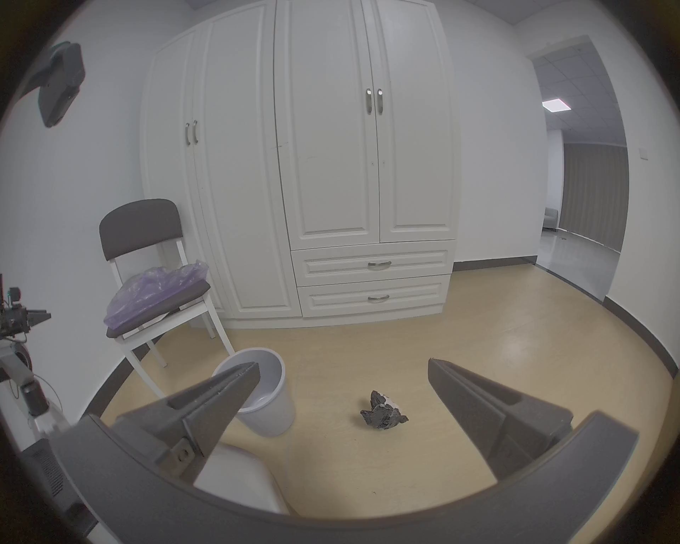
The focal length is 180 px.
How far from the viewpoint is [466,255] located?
55.82 inches

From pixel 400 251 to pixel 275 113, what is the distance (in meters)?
0.794

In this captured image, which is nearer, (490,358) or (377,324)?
(490,358)

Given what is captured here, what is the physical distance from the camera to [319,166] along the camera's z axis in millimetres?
661

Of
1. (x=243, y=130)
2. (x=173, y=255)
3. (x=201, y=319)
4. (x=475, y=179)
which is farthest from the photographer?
(x=475, y=179)

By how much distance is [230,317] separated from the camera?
93.6 centimetres

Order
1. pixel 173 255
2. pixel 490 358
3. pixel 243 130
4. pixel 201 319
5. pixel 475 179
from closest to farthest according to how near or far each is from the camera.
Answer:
1. pixel 243 130
2. pixel 490 358
3. pixel 173 255
4. pixel 201 319
5. pixel 475 179

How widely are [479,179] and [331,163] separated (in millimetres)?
1296

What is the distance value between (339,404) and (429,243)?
2.544 ft

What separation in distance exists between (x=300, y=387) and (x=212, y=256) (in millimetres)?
723

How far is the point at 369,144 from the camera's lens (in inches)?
24.80

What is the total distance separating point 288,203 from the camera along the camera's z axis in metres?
0.713

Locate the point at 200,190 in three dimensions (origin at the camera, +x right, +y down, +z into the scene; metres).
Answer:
(-0.619, -0.368, 0.658)

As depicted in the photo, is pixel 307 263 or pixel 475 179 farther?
pixel 475 179

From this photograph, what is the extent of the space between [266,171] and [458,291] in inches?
54.38

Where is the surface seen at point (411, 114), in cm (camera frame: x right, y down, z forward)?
(29.4, -64.5, 57.4)

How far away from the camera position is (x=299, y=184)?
2.245ft

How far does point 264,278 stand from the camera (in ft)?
2.772

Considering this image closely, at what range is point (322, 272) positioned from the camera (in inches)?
33.15

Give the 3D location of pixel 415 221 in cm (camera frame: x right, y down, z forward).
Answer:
(33.8, -22.8, 76.1)

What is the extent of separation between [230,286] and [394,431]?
94.1cm

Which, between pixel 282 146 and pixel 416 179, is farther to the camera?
pixel 416 179

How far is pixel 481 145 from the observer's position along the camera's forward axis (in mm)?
1043
